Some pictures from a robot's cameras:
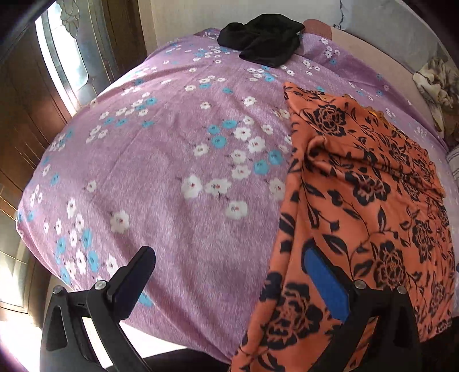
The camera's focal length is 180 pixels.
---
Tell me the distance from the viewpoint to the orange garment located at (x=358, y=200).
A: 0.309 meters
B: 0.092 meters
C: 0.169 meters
C: 0.169 meters
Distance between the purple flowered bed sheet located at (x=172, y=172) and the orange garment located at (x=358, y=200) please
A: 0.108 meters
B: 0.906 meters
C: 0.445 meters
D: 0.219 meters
D: 0.219 meters
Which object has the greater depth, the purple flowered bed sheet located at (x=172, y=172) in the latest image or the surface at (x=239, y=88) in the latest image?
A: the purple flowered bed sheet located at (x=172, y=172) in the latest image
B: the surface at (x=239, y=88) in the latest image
B: the surface at (x=239, y=88) in the latest image
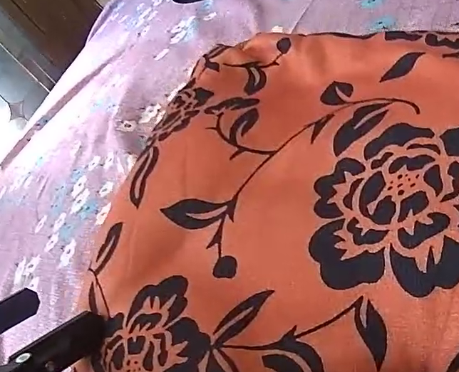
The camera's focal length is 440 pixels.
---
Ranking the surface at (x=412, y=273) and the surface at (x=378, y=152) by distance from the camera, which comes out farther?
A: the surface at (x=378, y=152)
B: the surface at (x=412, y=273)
A: the surface at (x=378, y=152)
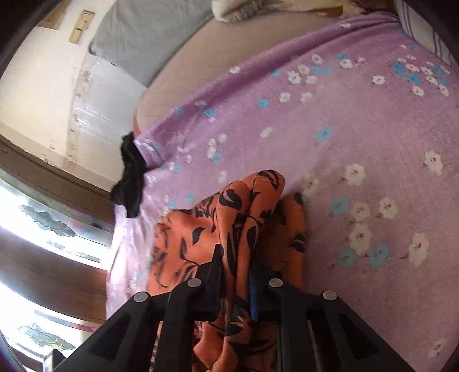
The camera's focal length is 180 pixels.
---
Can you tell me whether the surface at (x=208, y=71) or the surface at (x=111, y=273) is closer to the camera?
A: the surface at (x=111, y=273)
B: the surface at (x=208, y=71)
B: the surface at (x=208, y=71)
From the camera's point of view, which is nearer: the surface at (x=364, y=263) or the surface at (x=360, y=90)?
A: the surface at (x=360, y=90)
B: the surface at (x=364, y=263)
B: the surface at (x=364, y=263)
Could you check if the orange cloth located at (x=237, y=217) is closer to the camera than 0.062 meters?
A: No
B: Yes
A: No
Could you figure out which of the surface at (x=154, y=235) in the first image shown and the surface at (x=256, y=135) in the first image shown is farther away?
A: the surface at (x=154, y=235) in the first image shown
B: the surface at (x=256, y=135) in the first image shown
B: the surface at (x=256, y=135) in the first image shown
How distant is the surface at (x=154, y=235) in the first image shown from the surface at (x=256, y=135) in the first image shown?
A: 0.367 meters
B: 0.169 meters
B: 0.169 meters
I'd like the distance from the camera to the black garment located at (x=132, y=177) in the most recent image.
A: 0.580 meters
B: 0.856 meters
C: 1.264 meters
A: 0.580 meters
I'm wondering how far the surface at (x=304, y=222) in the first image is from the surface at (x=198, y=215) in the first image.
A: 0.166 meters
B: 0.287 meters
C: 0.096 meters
C: 0.096 meters
